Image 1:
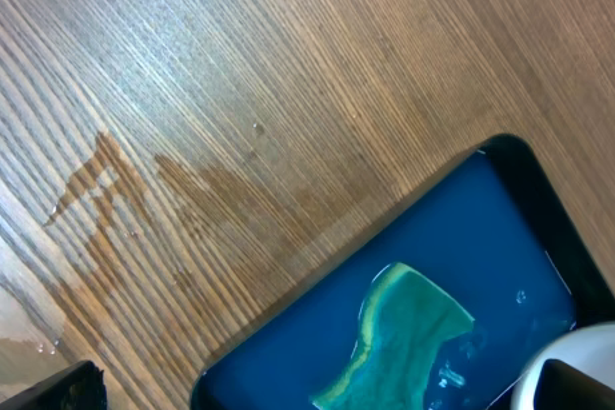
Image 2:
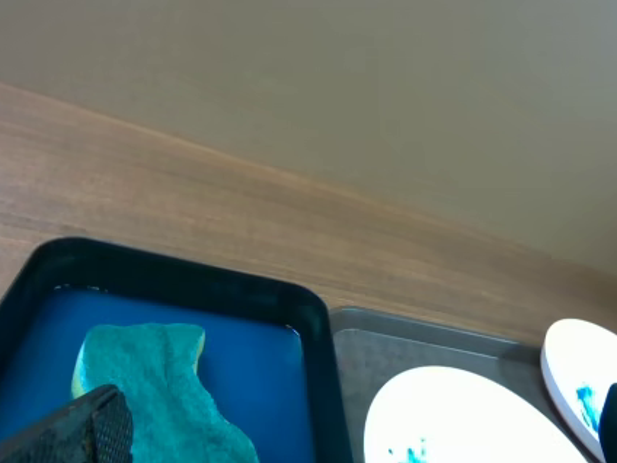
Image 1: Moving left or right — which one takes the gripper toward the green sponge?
Right
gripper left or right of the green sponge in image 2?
Right
